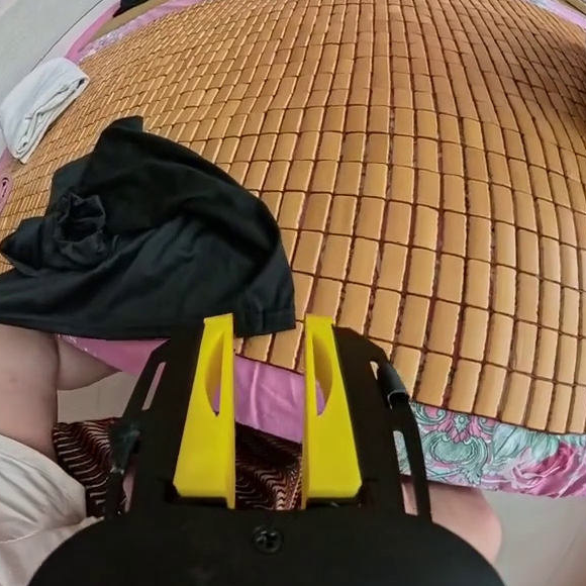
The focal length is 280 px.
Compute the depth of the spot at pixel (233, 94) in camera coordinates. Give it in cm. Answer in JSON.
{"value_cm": 31.8}

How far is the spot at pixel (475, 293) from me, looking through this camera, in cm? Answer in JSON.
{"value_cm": 19.1}

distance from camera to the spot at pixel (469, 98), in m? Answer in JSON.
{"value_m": 0.235}

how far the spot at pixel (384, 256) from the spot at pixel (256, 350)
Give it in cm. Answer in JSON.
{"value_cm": 12.5}

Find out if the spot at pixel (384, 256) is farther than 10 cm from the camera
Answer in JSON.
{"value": true}

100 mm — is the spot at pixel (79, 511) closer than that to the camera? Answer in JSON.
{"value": false}

